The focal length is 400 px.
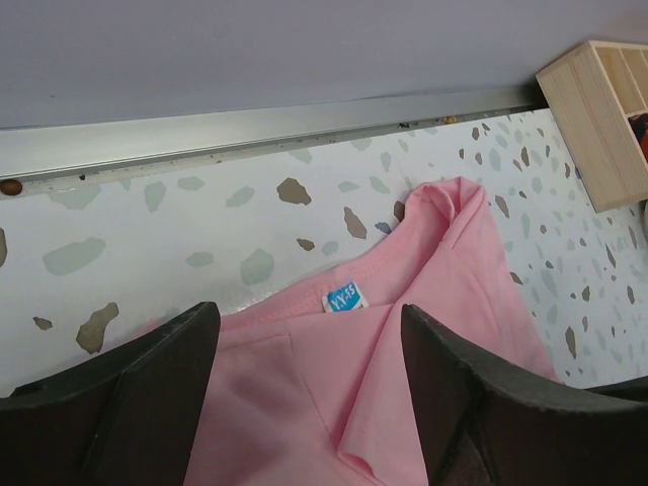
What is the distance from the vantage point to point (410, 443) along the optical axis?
0.648ft

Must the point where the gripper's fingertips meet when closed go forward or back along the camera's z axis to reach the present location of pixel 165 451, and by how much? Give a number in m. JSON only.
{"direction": "back", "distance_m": 0.049}

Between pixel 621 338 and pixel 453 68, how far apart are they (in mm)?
291

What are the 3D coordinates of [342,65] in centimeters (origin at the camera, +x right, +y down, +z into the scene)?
(0.7, -10.3, 22.4)

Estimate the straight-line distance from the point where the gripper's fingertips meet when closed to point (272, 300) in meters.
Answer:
0.043

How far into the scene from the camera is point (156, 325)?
6.21 inches

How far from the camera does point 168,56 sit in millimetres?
155

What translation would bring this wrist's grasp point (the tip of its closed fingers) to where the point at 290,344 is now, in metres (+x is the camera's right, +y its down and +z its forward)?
(-0.011, 0.022, 0.037)

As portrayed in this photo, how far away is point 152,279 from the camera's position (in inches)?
6.34

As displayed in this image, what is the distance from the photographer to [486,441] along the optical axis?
0.232 ft

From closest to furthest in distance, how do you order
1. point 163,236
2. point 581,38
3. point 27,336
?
point 27,336
point 163,236
point 581,38

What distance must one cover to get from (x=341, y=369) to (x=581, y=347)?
239 mm

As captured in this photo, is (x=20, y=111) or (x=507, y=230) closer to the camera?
(x=20, y=111)

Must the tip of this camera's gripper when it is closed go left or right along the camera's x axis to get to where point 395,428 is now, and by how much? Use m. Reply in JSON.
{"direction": "right", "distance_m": 0.040}

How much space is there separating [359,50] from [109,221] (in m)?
0.154

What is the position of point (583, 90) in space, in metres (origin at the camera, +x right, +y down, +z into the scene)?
(0.248, -0.153, 0.383)

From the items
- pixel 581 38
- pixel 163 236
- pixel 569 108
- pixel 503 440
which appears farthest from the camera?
pixel 569 108

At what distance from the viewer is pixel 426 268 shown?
23.5cm

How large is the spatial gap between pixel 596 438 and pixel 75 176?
0.631 feet

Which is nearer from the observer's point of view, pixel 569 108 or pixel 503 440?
pixel 503 440

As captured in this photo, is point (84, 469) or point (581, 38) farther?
point (581, 38)

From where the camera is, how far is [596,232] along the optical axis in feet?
1.289

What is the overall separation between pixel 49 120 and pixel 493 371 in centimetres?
18.7

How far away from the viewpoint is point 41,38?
0.409 ft

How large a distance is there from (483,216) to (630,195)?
0.209 m

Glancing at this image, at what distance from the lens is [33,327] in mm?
137

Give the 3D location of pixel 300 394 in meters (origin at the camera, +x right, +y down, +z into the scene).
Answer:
(-0.014, 0.068, 0.182)
